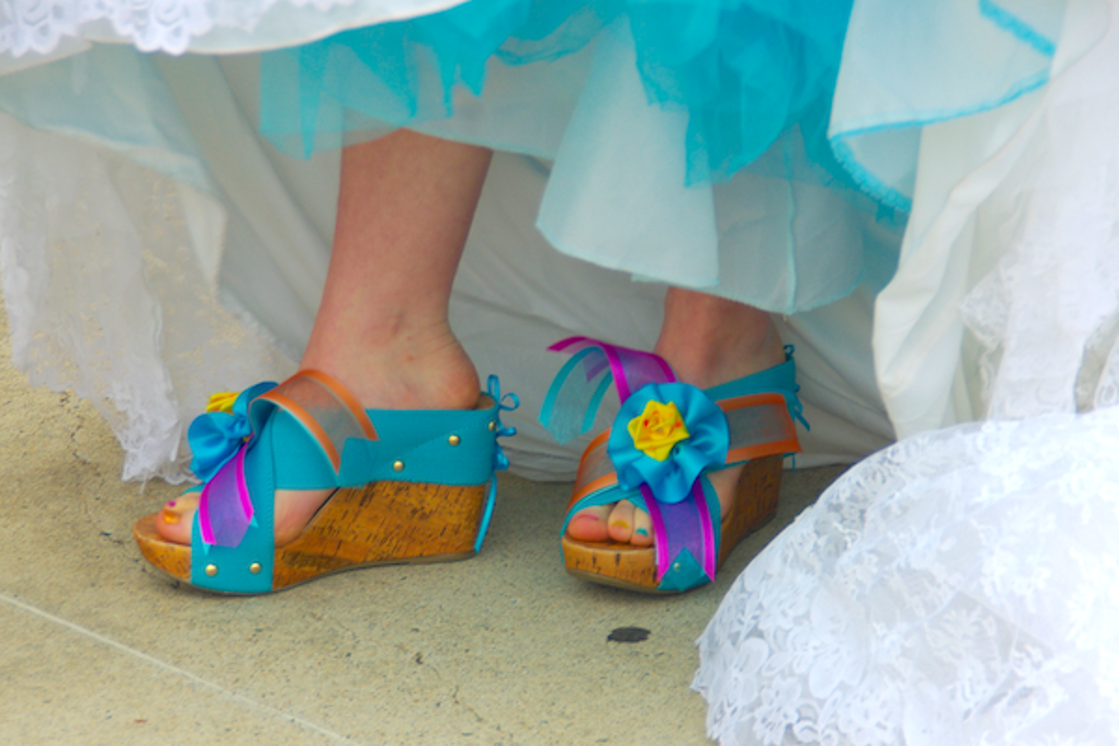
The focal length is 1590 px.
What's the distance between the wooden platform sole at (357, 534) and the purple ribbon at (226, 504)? Approx. 0.092m
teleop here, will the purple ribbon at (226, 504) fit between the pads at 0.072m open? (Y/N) Y
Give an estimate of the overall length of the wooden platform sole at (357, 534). Approx. 0.226m
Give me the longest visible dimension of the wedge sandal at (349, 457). Approx. 0.247m
